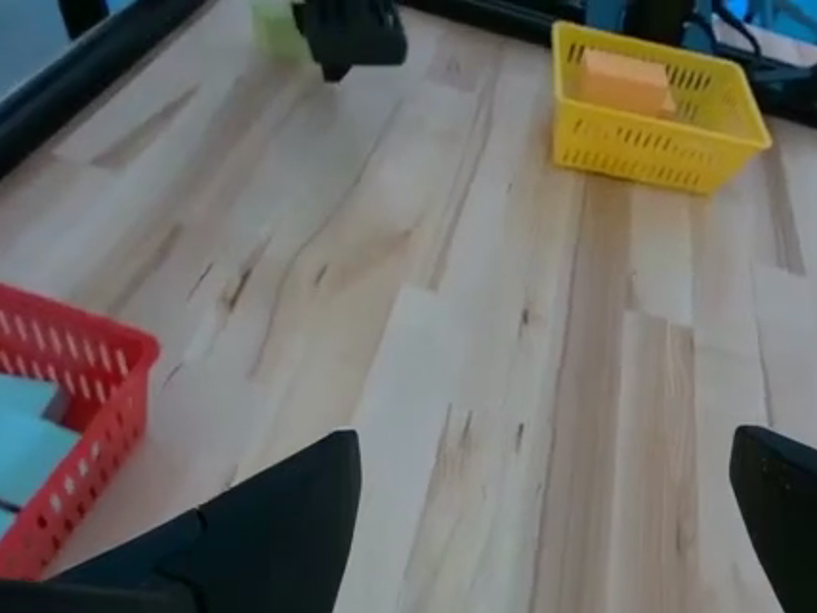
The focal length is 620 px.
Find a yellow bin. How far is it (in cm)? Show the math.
Position in the image: (684, 151)
Opposite edges: (556, 92), (768, 135)
Size in pixels = sqrt((768 - 556)**2 + (135 - 92)**2) = 216 px
Actual size ~ 15.5 cm
Depth = focal length * actual size / size in pixels = 620 * 15.5 / 216 = 44.5 cm
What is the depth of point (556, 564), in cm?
27.2
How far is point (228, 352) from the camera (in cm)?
30.1
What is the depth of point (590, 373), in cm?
34.0
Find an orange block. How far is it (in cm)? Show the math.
Position in the image: (625, 83)
Opposite edges: (583, 74), (668, 93)
Size in pixels = sqrt((668 - 583)**2 + (93 - 74)**2) = 87 px
Actual size ~ 6.3 cm
Depth = focal length * actual size / size in pixels = 620 * 6.3 / 87 = 44.9 cm
